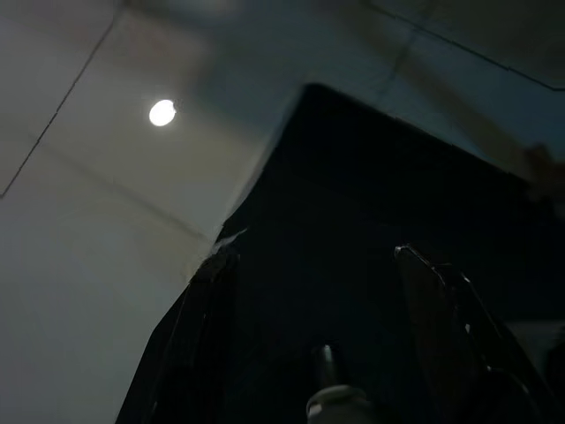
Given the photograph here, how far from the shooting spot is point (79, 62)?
0.730 meters

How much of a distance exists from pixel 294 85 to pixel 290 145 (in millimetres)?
125

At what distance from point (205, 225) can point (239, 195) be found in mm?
84

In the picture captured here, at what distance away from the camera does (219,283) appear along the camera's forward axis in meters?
0.087

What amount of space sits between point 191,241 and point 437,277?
0.604 m

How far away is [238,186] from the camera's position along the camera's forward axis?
2.194 feet

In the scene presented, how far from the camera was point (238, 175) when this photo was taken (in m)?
0.672

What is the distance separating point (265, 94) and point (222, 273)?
25.85 inches

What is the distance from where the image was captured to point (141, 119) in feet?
2.281

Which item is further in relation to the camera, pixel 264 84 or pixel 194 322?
pixel 264 84

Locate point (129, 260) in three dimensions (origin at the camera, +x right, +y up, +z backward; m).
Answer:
(-0.288, -0.097, -0.644)

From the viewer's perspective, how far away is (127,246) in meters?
0.648

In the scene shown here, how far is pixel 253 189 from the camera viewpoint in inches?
26.29

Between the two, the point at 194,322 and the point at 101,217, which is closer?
the point at 194,322

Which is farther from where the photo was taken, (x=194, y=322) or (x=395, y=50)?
(x=395, y=50)

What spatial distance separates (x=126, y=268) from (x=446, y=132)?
0.653 meters

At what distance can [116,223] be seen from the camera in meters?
0.657

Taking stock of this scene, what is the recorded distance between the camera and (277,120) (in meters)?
0.692

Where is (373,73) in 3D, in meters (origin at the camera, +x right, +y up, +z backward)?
(0.171, 0.266, -0.714)

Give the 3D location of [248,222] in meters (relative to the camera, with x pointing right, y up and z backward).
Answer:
(-0.072, -0.028, -0.657)

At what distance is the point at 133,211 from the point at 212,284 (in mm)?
634
